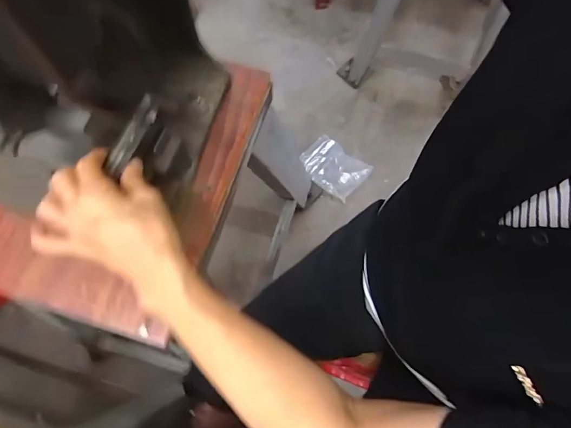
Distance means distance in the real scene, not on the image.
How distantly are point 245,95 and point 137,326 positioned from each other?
0.34 m

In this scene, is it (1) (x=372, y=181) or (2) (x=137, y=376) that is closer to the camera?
(2) (x=137, y=376)

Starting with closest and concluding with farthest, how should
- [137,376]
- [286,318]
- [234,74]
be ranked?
[234,74]
[286,318]
[137,376]

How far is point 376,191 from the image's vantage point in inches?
46.21

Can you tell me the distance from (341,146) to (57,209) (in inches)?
40.46

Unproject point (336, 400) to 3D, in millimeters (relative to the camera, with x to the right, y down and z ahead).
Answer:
(40, 148, 283)

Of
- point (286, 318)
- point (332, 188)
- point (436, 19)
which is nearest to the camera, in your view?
point (286, 318)

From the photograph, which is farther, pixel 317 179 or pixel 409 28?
pixel 409 28

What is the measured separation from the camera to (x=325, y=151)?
121.0 cm

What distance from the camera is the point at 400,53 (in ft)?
4.01

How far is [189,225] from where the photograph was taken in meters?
0.46

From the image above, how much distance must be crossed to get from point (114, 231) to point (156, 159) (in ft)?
0.45

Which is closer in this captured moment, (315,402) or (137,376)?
(315,402)

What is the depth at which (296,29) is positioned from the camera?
1377 mm

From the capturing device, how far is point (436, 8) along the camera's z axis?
4.338 ft

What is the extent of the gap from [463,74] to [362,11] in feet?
1.80

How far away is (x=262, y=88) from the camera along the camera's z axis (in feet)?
1.74

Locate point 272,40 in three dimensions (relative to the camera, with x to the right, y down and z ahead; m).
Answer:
(-0.049, -0.654, 1.333)

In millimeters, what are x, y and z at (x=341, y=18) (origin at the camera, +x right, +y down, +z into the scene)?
(224, -792, 1434)

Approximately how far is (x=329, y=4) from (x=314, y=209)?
2.954 feet

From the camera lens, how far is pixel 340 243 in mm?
603

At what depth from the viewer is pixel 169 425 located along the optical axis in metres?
0.79

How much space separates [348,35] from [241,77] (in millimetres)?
964
